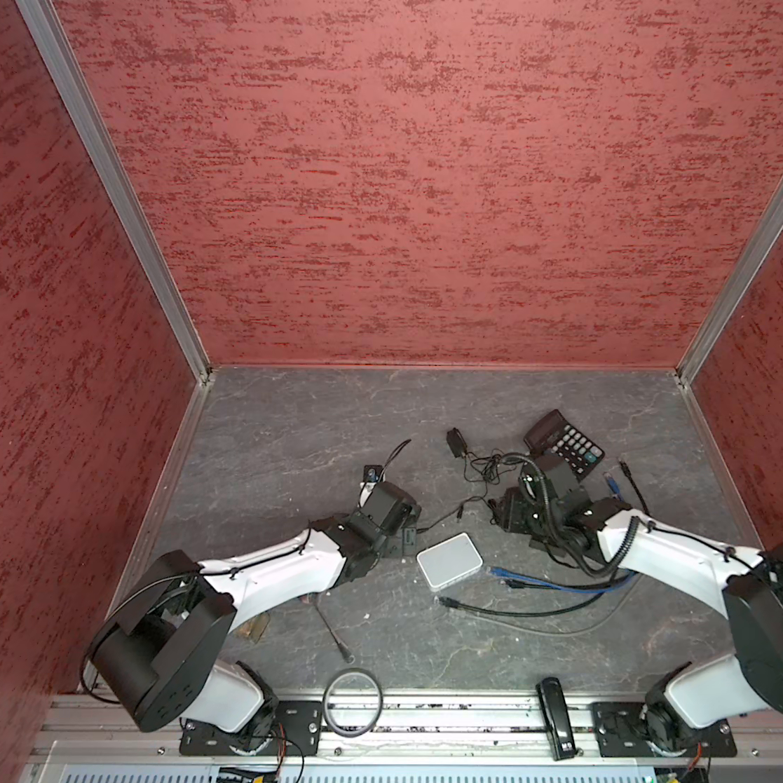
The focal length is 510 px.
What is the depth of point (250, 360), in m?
1.271
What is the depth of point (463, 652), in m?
0.829
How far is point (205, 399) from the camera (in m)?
1.204
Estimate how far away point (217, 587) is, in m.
0.470
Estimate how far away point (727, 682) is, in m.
0.554
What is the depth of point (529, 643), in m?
0.840
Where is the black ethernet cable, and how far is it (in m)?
(596, 597), 0.890 m
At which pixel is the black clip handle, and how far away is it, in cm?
(551, 695), 74.9 cm
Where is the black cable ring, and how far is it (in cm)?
(377, 685), 78.3 cm
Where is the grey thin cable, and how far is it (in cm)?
(615, 613), 86.8 cm
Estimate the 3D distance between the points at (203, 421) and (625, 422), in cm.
95.1
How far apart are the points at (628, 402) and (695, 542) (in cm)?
69.8
